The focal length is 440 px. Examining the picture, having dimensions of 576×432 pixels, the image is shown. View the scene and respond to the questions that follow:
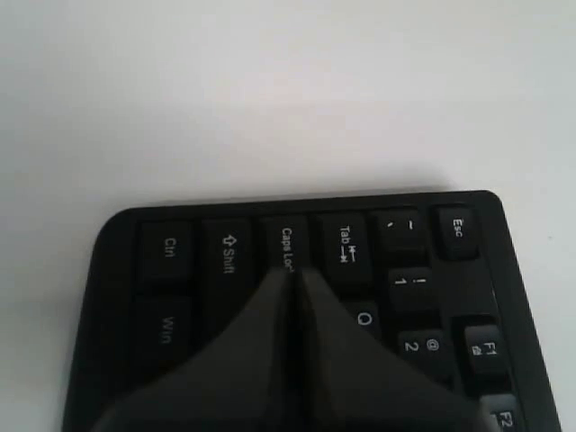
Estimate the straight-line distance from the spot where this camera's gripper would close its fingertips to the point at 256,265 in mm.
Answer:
26

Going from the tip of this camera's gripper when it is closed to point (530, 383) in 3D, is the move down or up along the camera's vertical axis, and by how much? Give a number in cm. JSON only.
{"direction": "down", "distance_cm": 2.1}

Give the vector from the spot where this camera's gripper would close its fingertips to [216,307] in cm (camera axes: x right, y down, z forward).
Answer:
(-2.3, -0.1, 1.4)

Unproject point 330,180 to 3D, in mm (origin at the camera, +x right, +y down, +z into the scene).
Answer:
(17, -7, 172)

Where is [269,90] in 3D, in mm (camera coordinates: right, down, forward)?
(-7, -45, 185)

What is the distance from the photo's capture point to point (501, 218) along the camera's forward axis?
0.504 feet

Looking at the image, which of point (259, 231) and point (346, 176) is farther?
point (346, 176)

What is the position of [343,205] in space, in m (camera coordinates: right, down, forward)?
(0.019, 0.003, 0.152)

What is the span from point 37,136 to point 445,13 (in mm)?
184

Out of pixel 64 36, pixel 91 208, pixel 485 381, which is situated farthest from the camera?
pixel 64 36

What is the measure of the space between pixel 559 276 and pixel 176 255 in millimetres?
139

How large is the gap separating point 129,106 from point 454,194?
12.7cm

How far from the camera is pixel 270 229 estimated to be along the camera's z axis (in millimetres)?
144

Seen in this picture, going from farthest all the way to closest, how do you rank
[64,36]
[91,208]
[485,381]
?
[64,36] > [91,208] > [485,381]

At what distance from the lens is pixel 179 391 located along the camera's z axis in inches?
2.34

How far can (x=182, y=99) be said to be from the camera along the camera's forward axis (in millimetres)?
179

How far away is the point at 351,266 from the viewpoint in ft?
0.461

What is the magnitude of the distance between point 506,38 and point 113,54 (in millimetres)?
175

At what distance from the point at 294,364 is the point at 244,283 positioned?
0.118 ft

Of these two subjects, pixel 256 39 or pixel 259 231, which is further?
pixel 256 39

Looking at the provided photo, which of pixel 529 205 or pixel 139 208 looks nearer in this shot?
pixel 139 208

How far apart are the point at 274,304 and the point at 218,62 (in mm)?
126

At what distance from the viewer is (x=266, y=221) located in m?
0.145

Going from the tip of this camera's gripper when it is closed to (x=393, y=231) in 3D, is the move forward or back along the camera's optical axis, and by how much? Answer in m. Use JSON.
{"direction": "forward", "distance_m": 0.025}

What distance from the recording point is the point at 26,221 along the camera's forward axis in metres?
0.155

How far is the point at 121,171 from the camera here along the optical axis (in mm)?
165

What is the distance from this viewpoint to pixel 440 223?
0.486ft
